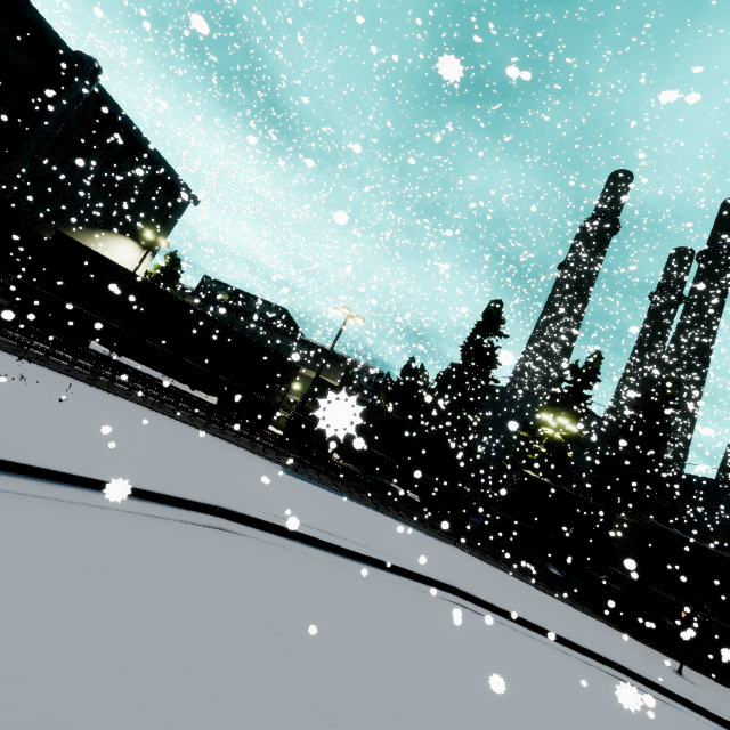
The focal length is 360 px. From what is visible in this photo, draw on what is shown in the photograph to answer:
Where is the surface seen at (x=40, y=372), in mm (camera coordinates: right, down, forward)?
(-9502, 217, 10688)

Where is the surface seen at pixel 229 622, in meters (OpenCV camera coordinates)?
(-1.58, 3.00, 4.26)

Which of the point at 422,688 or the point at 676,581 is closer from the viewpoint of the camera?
the point at 422,688

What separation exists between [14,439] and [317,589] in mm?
5215

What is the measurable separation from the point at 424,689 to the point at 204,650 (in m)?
3.07

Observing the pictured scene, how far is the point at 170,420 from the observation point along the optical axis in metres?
13.1

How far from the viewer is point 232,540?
640cm

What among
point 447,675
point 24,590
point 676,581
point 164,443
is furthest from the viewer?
point 676,581

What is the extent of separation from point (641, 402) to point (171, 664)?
3452 centimetres

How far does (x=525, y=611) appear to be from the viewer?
10555mm

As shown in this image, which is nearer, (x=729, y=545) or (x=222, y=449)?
(x=222, y=449)

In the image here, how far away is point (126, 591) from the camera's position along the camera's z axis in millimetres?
3916

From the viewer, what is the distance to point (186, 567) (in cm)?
491

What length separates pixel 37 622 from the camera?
306 centimetres

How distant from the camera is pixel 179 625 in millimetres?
3820

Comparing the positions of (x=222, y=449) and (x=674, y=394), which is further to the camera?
(x=674, y=394)

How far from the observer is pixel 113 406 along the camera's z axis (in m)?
11.0

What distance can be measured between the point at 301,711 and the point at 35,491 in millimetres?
4247

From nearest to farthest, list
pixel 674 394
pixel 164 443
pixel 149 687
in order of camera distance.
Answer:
1. pixel 149 687
2. pixel 164 443
3. pixel 674 394

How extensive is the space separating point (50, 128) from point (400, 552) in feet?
103

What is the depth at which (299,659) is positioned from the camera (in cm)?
422

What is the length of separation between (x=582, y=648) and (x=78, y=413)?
14.2 meters

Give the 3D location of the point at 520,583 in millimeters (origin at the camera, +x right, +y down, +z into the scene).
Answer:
(6305, 8846, 14781)
